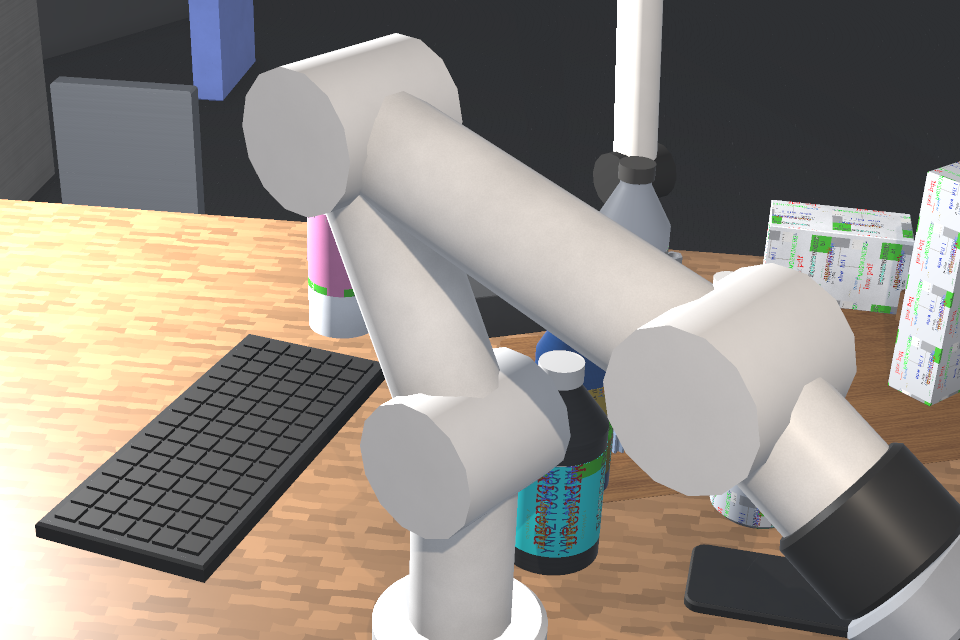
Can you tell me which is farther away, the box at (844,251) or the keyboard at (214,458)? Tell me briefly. My answer is the box.
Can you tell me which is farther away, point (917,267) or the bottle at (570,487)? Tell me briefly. My answer is point (917,267).
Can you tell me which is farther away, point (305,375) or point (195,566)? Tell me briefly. My answer is point (305,375).
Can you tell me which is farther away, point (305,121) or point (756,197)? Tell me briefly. My answer is point (756,197).
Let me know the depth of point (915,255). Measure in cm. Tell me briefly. Point (915,255) sits about 116.6 cm away.
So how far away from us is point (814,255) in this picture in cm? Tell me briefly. 133.2 cm, roughly.
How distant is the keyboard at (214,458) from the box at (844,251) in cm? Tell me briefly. It comes to 60.9 cm.
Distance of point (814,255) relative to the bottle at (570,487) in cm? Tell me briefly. Somewhere around 48.7 cm.
